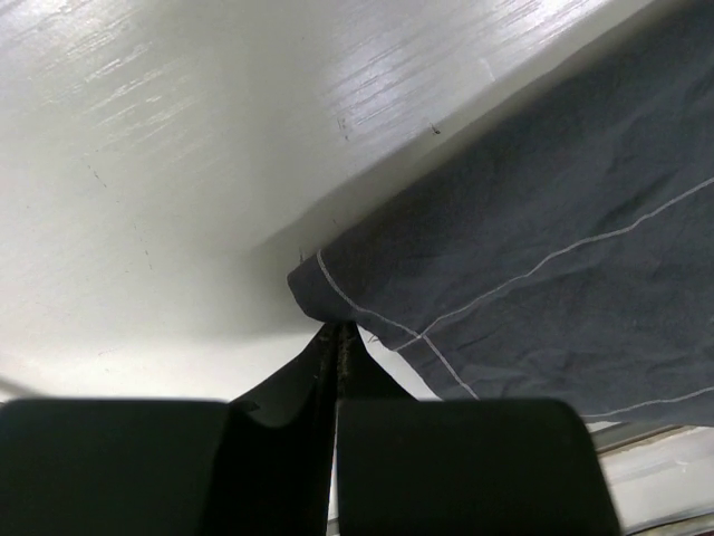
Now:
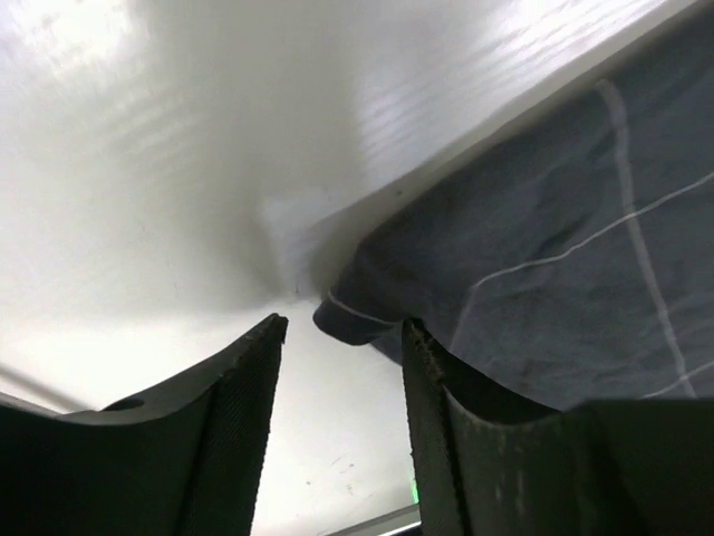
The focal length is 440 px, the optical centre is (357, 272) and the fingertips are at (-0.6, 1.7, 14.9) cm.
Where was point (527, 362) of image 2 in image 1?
[568, 355]
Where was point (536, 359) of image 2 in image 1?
[579, 351]
